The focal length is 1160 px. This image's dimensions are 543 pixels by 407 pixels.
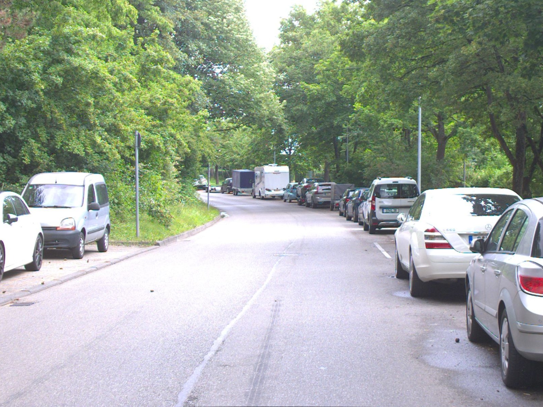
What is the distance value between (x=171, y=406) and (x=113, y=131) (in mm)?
24291

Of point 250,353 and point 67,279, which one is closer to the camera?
point 250,353

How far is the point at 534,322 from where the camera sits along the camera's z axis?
8486 millimetres

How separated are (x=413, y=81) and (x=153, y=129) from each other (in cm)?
795

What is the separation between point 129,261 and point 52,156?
7.73 metres

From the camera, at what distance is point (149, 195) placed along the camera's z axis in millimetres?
35733

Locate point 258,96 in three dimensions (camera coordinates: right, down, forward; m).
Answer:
(-0.75, -5.93, 64.81)

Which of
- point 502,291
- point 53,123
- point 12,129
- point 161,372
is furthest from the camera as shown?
point 53,123

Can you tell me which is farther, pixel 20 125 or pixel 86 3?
pixel 86 3

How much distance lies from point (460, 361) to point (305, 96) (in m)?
67.0

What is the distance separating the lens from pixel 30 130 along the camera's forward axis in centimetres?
3077

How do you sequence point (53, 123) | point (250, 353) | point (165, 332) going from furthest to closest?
point (53, 123) > point (165, 332) > point (250, 353)

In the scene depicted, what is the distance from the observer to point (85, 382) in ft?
29.8

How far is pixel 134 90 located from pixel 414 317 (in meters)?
20.7

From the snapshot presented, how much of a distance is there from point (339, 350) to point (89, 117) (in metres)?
27.2

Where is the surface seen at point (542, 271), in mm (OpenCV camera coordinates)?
(1972, 491, 8455)

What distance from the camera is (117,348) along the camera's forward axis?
10.9m

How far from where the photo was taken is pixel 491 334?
1124cm

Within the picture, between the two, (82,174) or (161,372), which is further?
(82,174)

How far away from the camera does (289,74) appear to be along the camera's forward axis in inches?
2968

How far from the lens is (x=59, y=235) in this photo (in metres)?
23.6

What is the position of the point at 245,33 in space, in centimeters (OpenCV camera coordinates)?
(-141, -939, 6436)

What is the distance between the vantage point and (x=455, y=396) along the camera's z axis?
851cm
